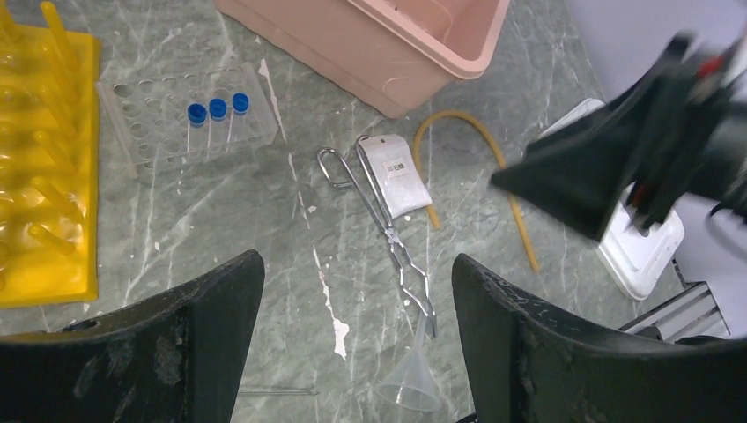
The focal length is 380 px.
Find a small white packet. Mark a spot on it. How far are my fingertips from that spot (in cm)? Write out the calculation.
Where the fingertips would meet: at (356, 258), depth: about 14.9 cm
Small white packet: at (385, 147), depth: about 44.0 cm
Ahead = object depth - fingertip depth = 44.0 - 14.9 = 29.1 cm
Right of the fingertips: about 2.1 cm
Down from the fingertips: about -9.4 cm
Total distance = sqrt(ahead^2 + right^2 + down^2) = sqrt(29.1^2 + 2.1^2 + (-9.4)^2) = 30.7 cm
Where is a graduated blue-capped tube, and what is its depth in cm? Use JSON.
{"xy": [240, 100], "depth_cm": 30.3}
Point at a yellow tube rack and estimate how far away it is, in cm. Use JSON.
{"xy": [50, 55], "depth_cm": 31.5}
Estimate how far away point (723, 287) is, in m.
0.637
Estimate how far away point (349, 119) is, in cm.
44.1
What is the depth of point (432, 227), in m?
0.448
